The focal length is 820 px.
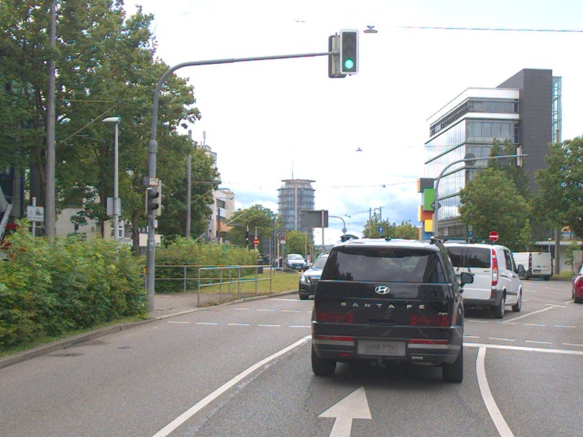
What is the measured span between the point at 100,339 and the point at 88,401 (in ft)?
20.5

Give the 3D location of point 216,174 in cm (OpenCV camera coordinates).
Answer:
(-695, -394, 7766)

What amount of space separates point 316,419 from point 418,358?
1843mm

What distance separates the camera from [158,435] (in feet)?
22.9

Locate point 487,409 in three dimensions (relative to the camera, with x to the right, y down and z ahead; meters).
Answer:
(1.99, 1.86, 8.18)

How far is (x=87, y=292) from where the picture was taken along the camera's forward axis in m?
15.6

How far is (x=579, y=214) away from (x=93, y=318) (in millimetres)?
47144

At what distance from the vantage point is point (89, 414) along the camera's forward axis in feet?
26.8

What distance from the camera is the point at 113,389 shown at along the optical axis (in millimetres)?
9567

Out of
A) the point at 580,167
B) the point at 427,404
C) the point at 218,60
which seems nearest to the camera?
the point at 427,404

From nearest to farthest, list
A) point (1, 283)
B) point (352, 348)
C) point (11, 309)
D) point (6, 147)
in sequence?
1. point (352, 348)
2. point (1, 283)
3. point (11, 309)
4. point (6, 147)

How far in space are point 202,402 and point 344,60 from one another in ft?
39.6

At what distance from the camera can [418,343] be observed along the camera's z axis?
8991 millimetres

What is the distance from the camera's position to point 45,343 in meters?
13.4

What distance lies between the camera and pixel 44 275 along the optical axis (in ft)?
43.6

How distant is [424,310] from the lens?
8.92 metres

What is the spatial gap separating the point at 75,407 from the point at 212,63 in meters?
12.9

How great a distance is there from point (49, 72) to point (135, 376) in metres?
29.1

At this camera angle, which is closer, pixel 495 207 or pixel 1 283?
pixel 1 283

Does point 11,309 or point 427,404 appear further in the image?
point 11,309

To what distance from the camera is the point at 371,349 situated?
907cm

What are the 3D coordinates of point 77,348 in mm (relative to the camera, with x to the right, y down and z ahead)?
(-3492, 2029, 13626)

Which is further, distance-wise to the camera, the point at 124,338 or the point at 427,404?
the point at 124,338
